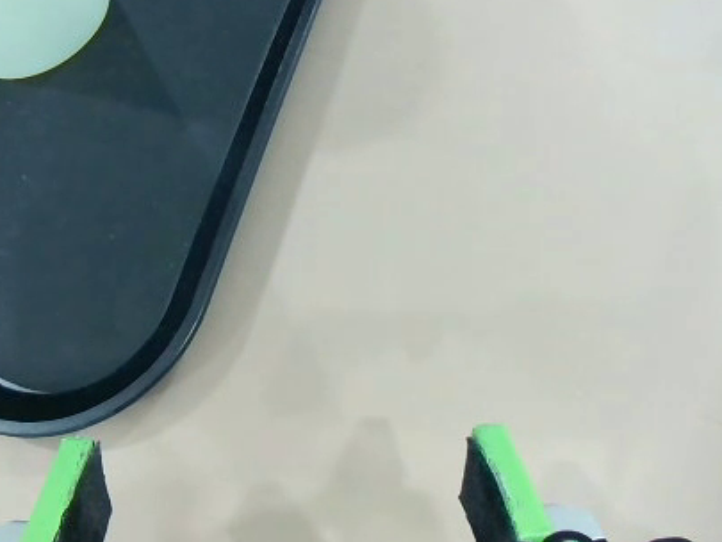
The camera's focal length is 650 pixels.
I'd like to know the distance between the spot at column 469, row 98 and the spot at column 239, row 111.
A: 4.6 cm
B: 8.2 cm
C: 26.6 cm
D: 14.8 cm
B
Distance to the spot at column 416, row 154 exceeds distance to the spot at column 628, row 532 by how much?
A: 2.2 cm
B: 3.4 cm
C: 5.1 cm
B
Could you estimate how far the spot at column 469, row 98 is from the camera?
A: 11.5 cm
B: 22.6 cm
B
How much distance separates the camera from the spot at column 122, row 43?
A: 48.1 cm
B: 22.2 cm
B
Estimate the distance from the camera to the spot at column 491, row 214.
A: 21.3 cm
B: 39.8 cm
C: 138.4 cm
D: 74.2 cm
A
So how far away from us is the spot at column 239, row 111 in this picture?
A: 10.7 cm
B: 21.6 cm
B
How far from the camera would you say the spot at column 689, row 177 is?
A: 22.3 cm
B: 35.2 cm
A
